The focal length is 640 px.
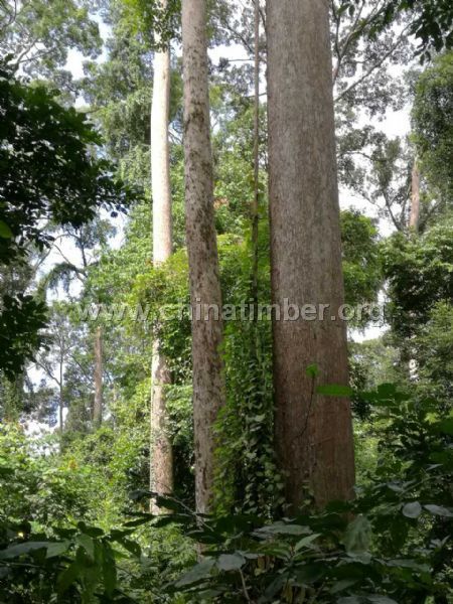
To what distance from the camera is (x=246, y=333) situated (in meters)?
3.77

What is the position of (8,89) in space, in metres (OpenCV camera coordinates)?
(-1.11, -1.09, 3.25)

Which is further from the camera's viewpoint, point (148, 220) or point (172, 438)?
point (148, 220)

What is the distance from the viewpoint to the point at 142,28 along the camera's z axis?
29.0ft

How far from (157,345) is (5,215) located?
6780 mm

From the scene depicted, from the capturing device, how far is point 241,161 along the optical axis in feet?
43.8

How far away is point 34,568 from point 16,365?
233cm

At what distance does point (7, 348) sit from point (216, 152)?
528 inches

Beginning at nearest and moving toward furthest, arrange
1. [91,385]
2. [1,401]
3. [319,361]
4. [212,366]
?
1. [319,361]
2. [212,366]
3. [1,401]
4. [91,385]

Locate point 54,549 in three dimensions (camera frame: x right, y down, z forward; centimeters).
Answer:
(-24, 35, 89)

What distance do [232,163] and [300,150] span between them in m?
10.6

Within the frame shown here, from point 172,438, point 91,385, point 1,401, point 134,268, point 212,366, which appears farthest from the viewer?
point 91,385

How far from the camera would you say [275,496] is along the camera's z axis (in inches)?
111

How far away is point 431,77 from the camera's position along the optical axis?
14672mm

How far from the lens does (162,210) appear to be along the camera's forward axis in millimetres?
11414

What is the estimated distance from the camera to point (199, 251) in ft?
16.7

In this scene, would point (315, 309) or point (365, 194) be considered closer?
point (315, 309)

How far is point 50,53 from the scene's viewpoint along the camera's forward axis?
17172mm

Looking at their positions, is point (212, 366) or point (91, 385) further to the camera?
point (91, 385)

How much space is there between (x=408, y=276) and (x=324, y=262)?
11546 millimetres

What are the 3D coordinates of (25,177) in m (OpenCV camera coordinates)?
(-1.10, -0.68, 3.49)

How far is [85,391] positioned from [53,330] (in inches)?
134

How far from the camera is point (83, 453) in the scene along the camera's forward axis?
13297mm
